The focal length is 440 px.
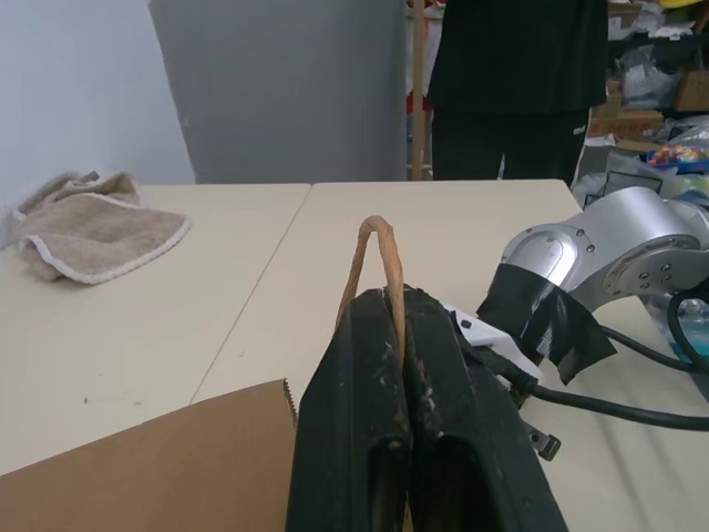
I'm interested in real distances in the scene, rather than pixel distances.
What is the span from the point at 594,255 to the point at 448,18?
77.7 cm

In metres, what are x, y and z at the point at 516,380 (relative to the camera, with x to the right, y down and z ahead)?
(0.082, 0.057, 0.222)

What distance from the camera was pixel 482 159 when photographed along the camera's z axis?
0.916 meters

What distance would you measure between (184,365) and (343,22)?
2.529ft

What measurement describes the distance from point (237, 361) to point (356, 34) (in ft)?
2.505

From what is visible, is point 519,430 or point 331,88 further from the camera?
point 331,88

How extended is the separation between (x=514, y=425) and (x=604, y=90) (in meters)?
1.041

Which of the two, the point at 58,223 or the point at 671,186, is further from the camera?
the point at 671,186

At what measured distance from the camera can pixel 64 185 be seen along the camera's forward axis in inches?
24.74

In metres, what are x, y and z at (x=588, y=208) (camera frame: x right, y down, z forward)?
(0.148, -0.038, 0.276)

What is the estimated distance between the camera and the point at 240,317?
426 millimetres

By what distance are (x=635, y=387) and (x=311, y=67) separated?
0.828 meters

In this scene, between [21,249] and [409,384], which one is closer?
[409,384]

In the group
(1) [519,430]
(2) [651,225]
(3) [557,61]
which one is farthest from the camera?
(3) [557,61]

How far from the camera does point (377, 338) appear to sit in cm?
6.8

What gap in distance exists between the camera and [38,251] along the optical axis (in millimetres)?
499

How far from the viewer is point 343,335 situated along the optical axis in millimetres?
71

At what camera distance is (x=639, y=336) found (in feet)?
1.157

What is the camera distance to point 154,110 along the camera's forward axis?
0.866m

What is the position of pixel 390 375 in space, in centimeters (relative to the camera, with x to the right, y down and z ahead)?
(0.5, 1.5, 6.2)

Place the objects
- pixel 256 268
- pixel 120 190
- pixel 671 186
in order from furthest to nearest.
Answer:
pixel 671 186
pixel 120 190
pixel 256 268

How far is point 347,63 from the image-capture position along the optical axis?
909mm

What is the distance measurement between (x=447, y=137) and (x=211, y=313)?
0.663 metres
